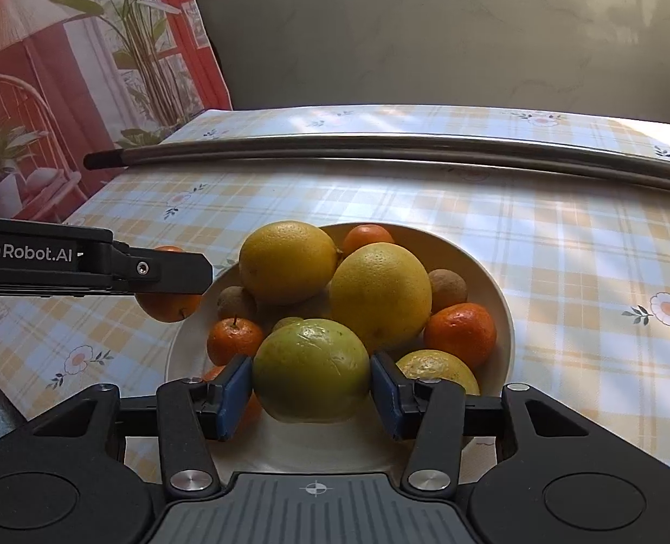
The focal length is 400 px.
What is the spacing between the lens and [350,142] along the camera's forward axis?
0.408 metres

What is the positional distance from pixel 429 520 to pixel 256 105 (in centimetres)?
190.7

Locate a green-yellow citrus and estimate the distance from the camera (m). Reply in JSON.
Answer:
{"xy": [312, 371], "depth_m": 0.118}

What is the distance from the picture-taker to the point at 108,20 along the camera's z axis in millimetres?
721

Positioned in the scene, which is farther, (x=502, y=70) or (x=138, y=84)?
(x=502, y=70)

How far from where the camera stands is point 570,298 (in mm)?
233

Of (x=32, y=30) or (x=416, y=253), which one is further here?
(x=32, y=30)

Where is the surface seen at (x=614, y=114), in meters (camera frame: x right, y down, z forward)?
(1.021, -0.560, 1.126)

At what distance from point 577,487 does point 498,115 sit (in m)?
0.501

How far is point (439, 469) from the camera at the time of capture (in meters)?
0.063

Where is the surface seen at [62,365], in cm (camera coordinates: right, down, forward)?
(-22.4, 7.9, 27.4)

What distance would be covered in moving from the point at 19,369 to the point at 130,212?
0.239 metres

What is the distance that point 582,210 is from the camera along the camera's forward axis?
29.2 centimetres

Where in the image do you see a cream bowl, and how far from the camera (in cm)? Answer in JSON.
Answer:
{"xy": [498, 306], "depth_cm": 21.2}

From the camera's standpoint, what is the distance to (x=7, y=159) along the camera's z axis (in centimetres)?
63.0

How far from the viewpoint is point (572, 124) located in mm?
411

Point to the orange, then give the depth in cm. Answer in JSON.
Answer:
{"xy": [167, 309], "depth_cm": 17.1}

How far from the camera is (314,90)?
1.588 m

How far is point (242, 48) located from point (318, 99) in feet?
1.375

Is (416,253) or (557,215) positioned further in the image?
(557,215)
